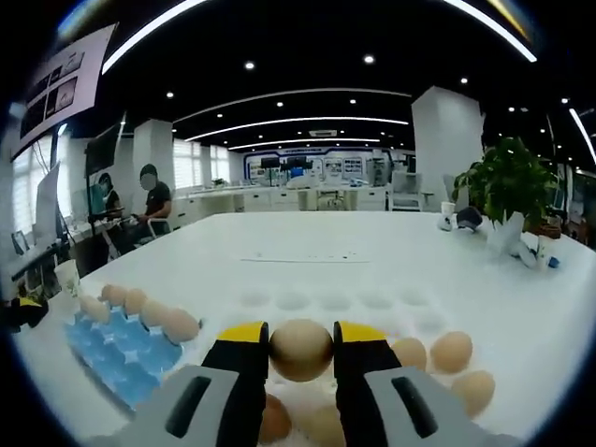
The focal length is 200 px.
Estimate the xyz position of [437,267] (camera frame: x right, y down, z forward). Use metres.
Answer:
(0.295, 0.091, 0.335)

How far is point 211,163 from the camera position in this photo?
18.977 ft

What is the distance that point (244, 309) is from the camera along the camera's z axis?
21.5cm

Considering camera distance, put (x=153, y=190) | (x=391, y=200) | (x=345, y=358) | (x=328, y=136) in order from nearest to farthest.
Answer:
(x=345, y=358) < (x=153, y=190) < (x=391, y=200) < (x=328, y=136)

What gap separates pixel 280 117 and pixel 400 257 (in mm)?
5299

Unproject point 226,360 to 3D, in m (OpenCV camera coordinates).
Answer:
(-0.028, 0.053, 0.060)

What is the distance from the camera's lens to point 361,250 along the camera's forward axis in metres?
0.47

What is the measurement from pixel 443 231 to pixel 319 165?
5233 millimetres

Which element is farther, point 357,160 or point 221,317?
point 357,160

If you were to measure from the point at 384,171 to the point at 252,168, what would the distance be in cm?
405.2

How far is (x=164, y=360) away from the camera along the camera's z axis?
12.2 centimetres

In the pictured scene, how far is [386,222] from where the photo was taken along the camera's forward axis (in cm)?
73.0

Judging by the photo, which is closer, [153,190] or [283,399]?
[283,399]

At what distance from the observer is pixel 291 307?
220 millimetres

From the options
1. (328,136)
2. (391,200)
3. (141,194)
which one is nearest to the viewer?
(391,200)

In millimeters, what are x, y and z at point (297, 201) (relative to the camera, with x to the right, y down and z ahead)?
(-13, -299, 2676)

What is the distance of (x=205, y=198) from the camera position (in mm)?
3087

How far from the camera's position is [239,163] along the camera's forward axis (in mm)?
5933

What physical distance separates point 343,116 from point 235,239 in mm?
5060

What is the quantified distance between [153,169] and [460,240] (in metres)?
2.63

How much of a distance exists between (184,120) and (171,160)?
1220mm

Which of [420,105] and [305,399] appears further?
[420,105]

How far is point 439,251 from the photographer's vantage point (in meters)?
0.41
